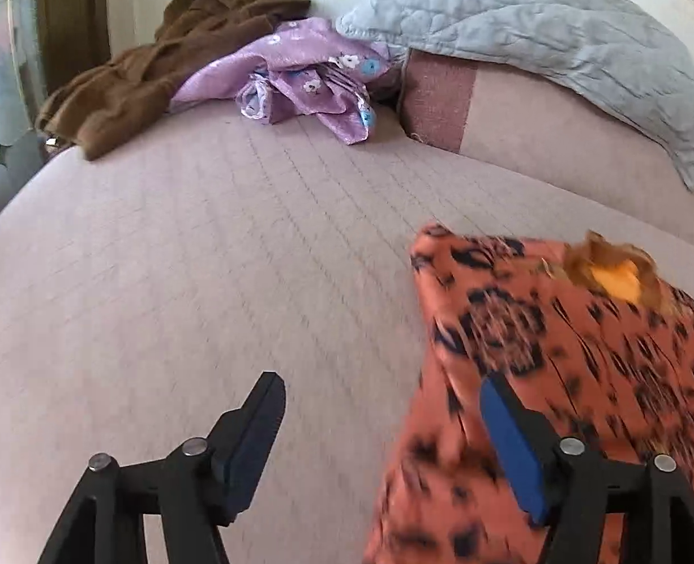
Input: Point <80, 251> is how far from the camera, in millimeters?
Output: approx. 272 mm
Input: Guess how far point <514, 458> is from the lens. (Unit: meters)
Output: approx. 0.076 m
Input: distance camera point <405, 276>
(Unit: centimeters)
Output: approx. 27.8 cm
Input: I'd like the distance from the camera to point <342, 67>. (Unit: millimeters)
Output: approx. 375 mm
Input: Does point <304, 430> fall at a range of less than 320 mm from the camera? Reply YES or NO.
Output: YES
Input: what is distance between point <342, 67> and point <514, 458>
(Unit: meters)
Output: approx. 0.437 m
